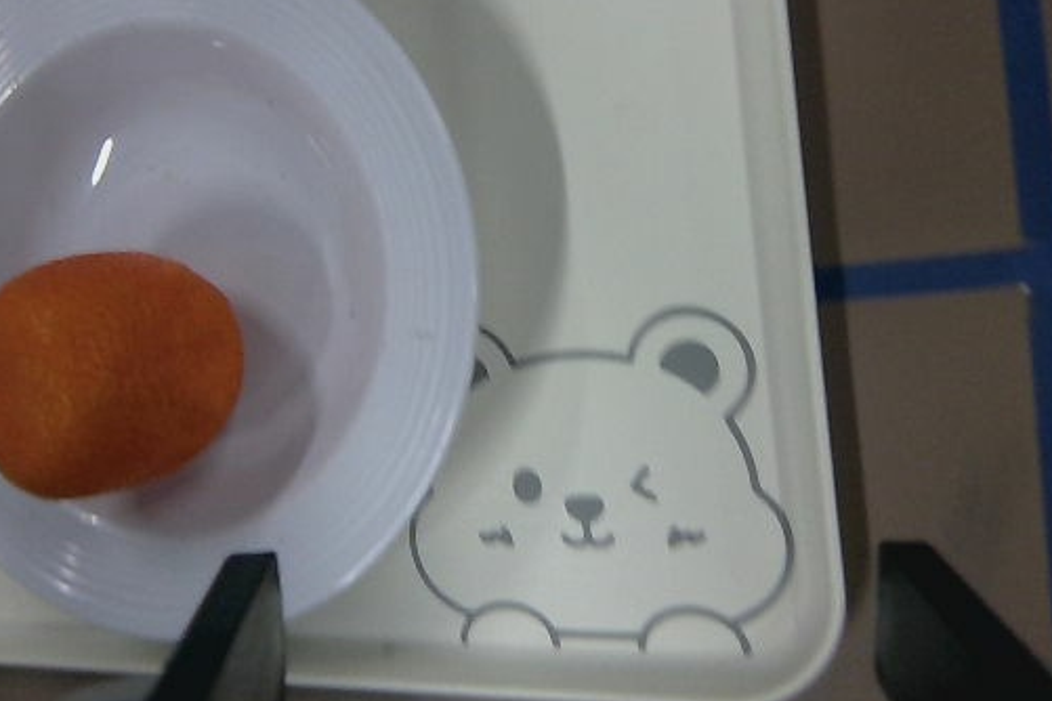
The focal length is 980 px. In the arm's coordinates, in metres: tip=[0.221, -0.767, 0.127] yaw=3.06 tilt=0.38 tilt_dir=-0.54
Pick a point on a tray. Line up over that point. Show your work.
Tray: at (664, 30)
Spot straight below the gripper: (692, 441)
Offset right in the picture ≈ -0.005 m
Offset up in the picture ≈ 0.117 m
Picture right, in the arm's axes = (cos(yaw), sin(yaw)) = (cos(3.06), sin(3.06)) = (-0.997, 0.082)
Picture up, in the arm's axes = (-sin(yaw), cos(yaw)) = (-0.082, -0.997)
Move = offset right × picture right + offset up × picture up = -0.005 × (-0.997, 0.082) + 0.117 × (-0.082, -0.997) = (-0.005, -0.117) m
Target = tip + move = (0.221, -0.767) + (-0.005, -0.117) = (0.216, -0.884) m
Distance to move = √((-0.005)² + (-0.117)²) = 0.117 m
Lined up to begin with (within 0.02 m)? 0.117 ≥ 0.02, so no
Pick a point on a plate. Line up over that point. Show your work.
Plate: at (402, 198)
Spot straight below the gripper: (692, 441)
Offset right in the picture ≈ -0.077 m
Offset up in the picture ≈ 0.071 m
Picture right, in the arm's axes = (cos(yaw), sin(yaw)) = (cos(3.06), sin(3.06)) = (-0.997, 0.082)
Picture up, in the arm's axes = (-sin(yaw), cos(yaw)) = (-0.082, -0.997)
Move = offset right × picture right + offset up × picture up = -0.077 × (-0.997, 0.082) + 0.071 × (-0.082, -0.997) = (0.071, -0.077) m
Target = tip + move = (0.221, -0.767) + (0.071, -0.077) = (0.292, -0.844) m
Distance to move = √(0.071² + (-0.077)²) = 0.105 m
Lined up to begin with (within 0.02 m)? 0.105 ≥ 0.02, so no
